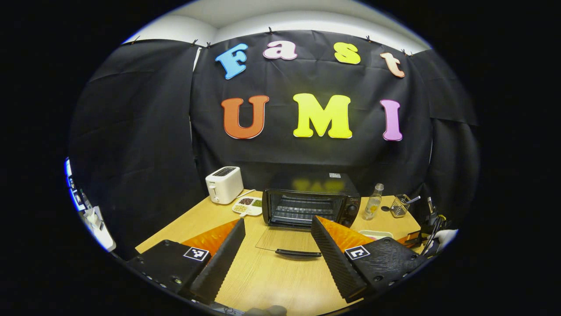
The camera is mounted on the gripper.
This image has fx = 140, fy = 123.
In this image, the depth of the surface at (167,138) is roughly 639 millimeters.
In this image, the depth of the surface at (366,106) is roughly 669 millimeters.
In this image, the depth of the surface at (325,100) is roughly 722 millimeters.
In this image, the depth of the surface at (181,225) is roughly 438 millimeters.
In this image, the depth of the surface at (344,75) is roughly 645 millimeters.
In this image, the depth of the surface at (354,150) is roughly 738 millimeters.
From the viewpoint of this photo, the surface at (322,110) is 739 millimeters away.
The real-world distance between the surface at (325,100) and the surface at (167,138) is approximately 991 millimeters.
